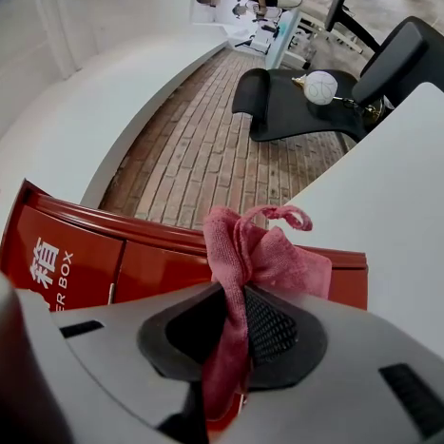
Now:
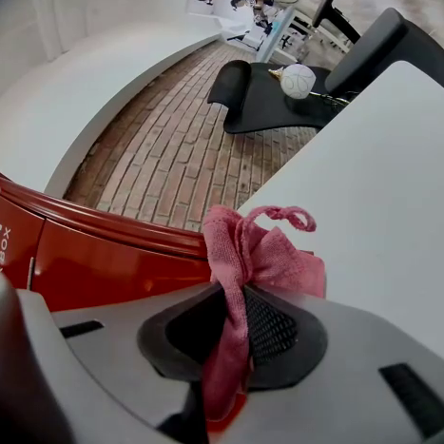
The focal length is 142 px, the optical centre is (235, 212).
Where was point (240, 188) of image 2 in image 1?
[270, 194]
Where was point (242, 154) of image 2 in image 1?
[269, 160]
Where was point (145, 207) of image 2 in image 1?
[183, 217]
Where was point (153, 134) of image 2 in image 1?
[182, 146]
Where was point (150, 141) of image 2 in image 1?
[180, 152]
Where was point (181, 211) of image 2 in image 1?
hidden
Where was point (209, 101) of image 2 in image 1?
[234, 111]
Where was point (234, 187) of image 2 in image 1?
[265, 194]
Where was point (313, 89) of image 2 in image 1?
[336, 95]
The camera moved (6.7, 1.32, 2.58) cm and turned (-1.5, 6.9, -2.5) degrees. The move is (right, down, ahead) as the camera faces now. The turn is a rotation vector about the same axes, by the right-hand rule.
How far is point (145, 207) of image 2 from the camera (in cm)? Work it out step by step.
Same point in image 1: (183, 217)
Lens distortion: too large to triangulate
Depth ≈ 48.1 cm
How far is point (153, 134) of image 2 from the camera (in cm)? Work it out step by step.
Same point in image 1: (182, 146)
Lens distortion: too large to triangulate
Depth ≈ 58.4 cm
